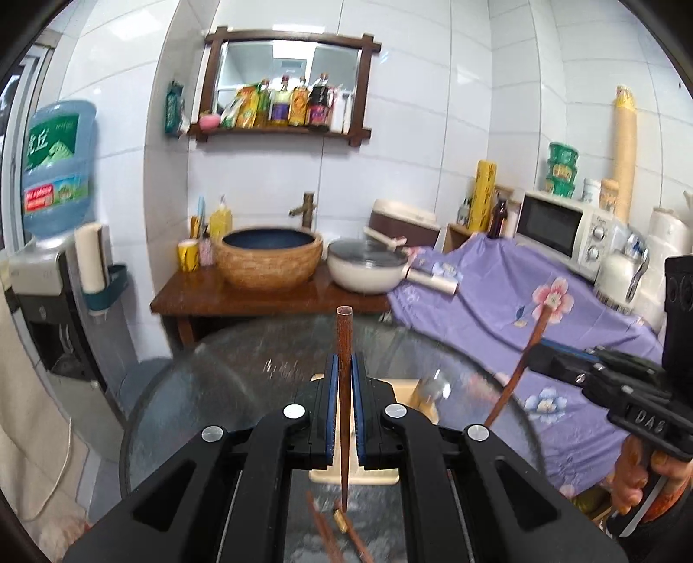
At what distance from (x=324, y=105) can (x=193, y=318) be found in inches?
35.76

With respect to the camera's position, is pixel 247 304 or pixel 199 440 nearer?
pixel 199 440

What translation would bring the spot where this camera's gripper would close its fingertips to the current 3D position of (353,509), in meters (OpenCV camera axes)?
(0.010, 0.262, 0.140)

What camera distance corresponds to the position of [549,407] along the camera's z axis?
0.54 metres

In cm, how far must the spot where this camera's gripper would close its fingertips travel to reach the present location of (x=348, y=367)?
1.6

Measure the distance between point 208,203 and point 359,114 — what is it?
2.470ft

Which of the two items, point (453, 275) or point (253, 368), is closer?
point (253, 368)

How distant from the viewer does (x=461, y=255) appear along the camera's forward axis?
3.560 feet

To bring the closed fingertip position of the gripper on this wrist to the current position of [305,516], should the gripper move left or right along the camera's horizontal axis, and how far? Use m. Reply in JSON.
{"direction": "left", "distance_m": 0.053}

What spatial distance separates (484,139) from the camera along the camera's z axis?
113.2 cm

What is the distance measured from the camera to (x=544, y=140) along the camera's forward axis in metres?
0.80

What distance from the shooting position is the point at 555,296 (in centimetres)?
67.9

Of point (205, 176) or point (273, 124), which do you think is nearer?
point (273, 124)

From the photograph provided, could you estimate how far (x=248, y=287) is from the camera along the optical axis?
797 mm

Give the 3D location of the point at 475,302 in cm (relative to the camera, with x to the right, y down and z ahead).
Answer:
(43.7, 3.9, 82.4)

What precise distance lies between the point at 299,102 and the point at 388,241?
2.157 ft

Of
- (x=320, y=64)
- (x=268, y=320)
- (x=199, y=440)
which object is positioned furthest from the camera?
(x=320, y=64)

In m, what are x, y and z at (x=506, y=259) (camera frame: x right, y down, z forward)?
(0.637, -0.125, 0.910)

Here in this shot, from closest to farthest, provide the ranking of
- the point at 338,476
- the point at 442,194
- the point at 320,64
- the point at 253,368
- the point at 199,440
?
the point at 199,440 < the point at 338,476 < the point at 253,368 < the point at 320,64 < the point at 442,194

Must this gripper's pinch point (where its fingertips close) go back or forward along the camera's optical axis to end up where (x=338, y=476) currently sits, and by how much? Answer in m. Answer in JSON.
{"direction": "forward", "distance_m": 0.176}

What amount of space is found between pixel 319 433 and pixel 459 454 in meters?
0.04

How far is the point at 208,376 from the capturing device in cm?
46.6

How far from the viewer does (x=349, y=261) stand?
2.692 feet

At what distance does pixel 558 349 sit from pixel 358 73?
1228mm

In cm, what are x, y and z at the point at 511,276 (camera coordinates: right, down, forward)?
(62.9, -5.5, 87.1)

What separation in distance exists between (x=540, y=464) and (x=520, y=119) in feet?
4.53

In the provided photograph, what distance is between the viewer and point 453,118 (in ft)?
3.45
